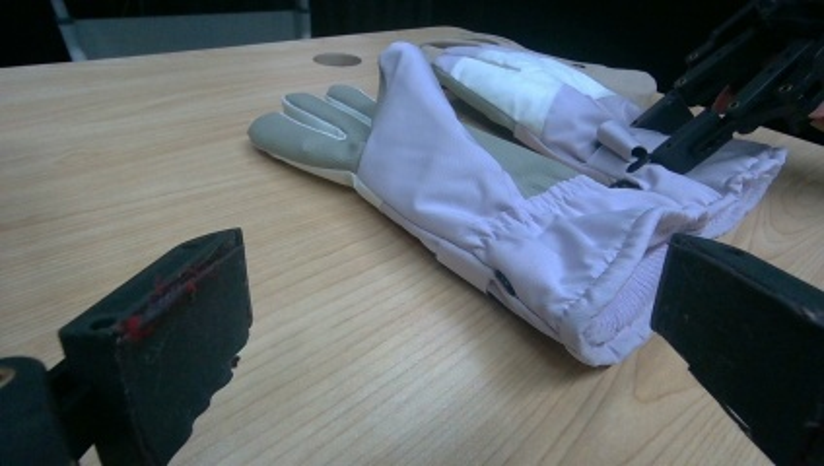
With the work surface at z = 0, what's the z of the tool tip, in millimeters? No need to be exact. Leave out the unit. 54
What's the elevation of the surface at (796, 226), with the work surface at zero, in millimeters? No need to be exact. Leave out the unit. 0
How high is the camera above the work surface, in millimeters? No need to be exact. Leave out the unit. 128
